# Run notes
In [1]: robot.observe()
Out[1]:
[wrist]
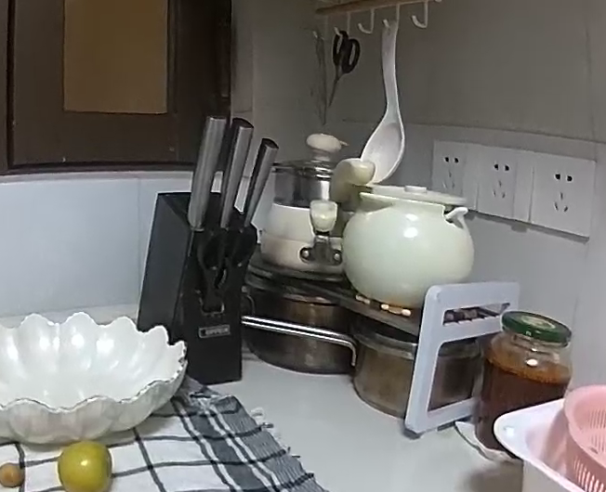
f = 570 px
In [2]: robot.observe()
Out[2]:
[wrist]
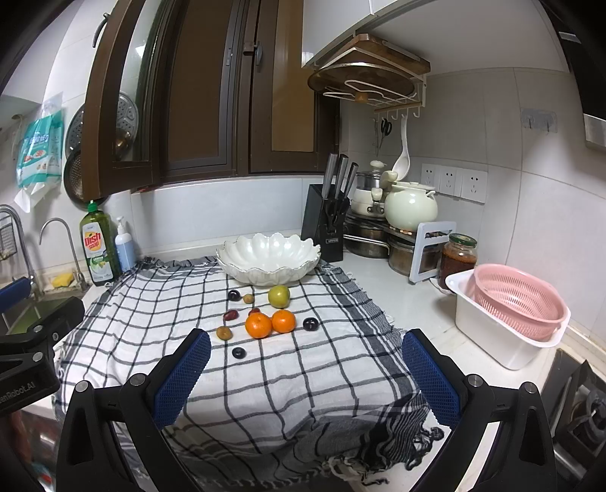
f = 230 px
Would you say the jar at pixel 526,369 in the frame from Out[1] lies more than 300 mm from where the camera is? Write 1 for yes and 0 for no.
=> 1
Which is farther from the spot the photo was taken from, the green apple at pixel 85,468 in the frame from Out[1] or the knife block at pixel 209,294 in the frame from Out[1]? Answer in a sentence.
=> Checking the green apple at pixel 85,468 in the frame from Out[1] against the knife block at pixel 209,294 in the frame from Out[1], the farther from the camera turns out to be the knife block.
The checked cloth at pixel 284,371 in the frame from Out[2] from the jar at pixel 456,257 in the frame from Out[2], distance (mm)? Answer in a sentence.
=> The distance of the checked cloth at pixel 284,371 in the frame from Out[2] from the jar at pixel 456,257 in the frame from Out[2] is about 482 mm.
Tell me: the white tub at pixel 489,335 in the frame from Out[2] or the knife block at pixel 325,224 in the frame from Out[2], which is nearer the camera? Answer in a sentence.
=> Comparing how far the white tub at pixel 489,335 in the frame from Out[2] and the knife block at pixel 325,224 in the frame from Out[2] are from the camera, the nearer is the white tub.
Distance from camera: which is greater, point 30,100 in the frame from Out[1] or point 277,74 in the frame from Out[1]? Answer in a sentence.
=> In terms of distance to the camera, between point 30,100 in the frame from Out[1] and point 277,74 in the frame from Out[1] the larger belongs to point 277,74 in the frame from Out[1].
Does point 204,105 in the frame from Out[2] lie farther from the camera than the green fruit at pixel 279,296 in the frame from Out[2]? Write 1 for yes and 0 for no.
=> 1
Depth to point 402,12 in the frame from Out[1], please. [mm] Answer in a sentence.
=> From where the picture was taken, point 402,12 in the frame from Out[1] is about 719 mm away.
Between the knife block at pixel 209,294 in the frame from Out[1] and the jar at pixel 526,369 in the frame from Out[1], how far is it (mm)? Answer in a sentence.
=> The jar at pixel 526,369 in the frame from Out[1] and the knife block at pixel 209,294 in the frame from Out[1] are 371 mm apart.
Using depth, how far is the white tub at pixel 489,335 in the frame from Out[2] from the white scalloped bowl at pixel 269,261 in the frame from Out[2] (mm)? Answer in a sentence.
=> The actual distance between the white tub at pixel 489,335 in the frame from Out[2] and the white scalloped bowl at pixel 269,261 in the frame from Out[2] is close to 604 mm.
